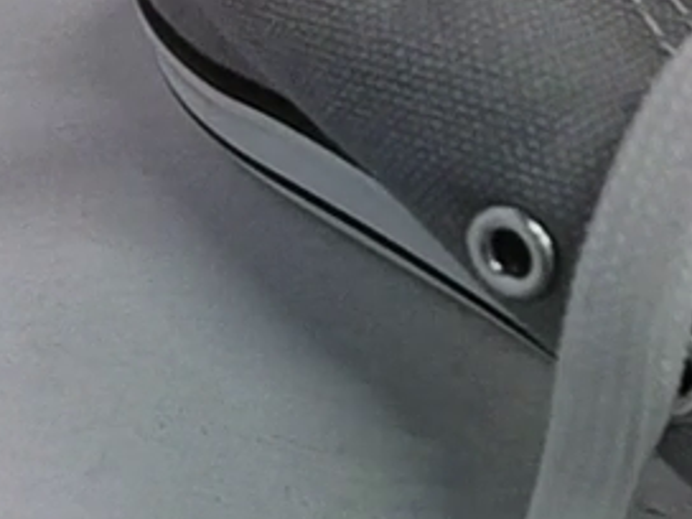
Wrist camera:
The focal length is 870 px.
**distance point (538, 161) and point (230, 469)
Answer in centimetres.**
6.5 cm

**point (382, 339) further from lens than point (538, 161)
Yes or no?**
yes

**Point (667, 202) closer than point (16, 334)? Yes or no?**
yes

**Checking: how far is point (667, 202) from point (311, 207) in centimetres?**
6.9 cm

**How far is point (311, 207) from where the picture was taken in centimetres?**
12.2 cm

